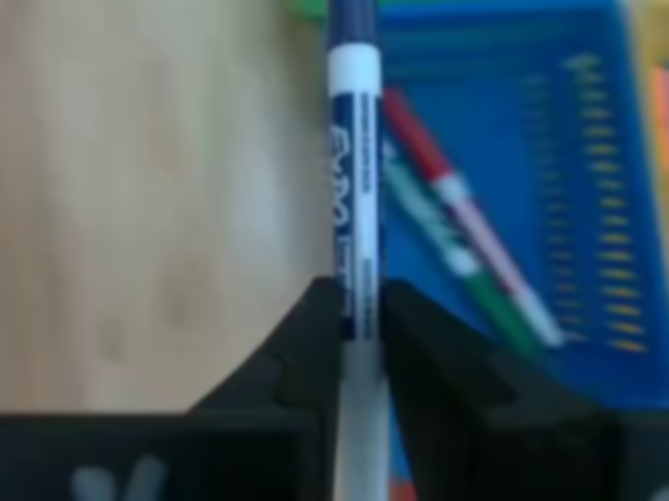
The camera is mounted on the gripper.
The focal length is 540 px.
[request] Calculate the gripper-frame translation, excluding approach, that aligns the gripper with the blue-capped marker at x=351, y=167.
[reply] Left: 0.2 cm; up: 2.5 cm.
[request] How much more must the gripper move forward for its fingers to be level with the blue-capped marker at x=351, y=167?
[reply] 0.6 cm.
